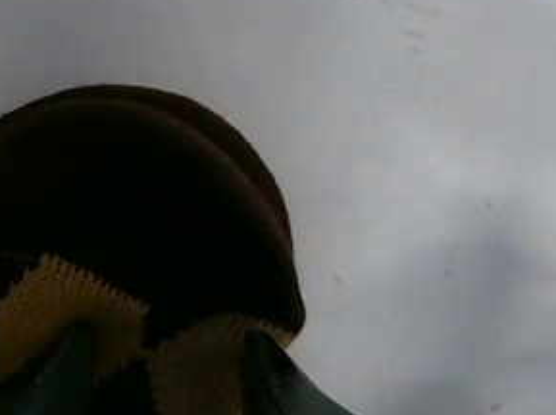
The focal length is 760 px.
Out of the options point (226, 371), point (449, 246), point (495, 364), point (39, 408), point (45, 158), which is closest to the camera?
point (39, 408)

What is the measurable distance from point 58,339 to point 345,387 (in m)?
0.087

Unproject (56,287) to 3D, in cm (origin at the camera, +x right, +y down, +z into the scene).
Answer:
(-4.0, 1.4, 13.3)

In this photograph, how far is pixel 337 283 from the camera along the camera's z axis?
182mm

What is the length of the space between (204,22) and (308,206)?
0.048 m

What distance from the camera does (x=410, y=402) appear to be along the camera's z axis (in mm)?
209

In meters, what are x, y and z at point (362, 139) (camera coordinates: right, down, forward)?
(0.019, -0.015, 0.174)

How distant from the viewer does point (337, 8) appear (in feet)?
0.529

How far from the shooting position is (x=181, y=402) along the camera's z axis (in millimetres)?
151

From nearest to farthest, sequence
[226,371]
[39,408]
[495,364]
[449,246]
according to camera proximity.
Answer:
[39,408]
[226,371]
[449,246]
[495,364]

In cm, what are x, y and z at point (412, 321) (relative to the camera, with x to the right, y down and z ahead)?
(3.5, 3.0, 20.0)

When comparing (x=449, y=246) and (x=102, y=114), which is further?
(x=449, y=246)

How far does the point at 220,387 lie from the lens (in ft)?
0.511

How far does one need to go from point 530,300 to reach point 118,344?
0.131m

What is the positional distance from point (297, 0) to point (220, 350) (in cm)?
7.3

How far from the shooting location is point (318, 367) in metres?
0.187

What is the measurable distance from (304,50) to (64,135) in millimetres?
56

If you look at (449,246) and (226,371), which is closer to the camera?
(226,371)

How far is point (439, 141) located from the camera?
0.187 m

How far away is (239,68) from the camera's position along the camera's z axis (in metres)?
0.153

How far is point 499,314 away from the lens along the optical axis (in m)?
0.218

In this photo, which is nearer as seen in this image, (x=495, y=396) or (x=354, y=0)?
(x=354, y=0)

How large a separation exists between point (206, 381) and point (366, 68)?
0.076m
